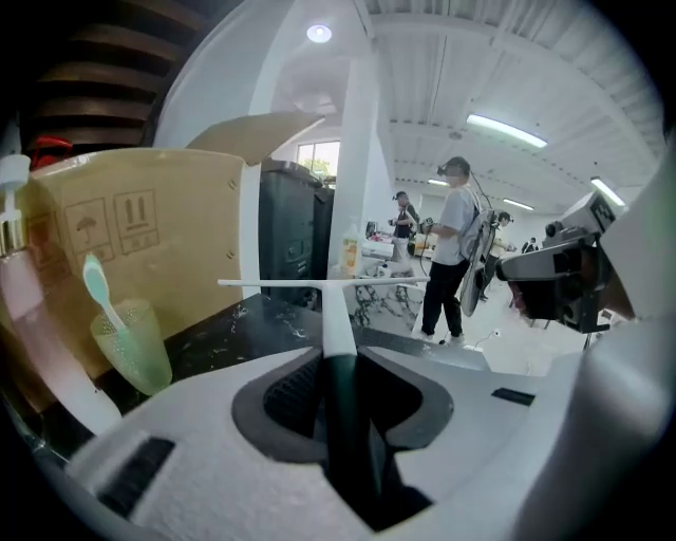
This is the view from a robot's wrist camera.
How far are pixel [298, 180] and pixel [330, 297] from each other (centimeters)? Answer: 93
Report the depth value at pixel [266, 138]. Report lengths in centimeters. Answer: 26
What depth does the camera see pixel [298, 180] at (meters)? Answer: 0.85
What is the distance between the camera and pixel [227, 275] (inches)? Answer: 11
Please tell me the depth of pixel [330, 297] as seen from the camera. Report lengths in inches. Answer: 5
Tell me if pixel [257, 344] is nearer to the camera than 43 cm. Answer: Yes.
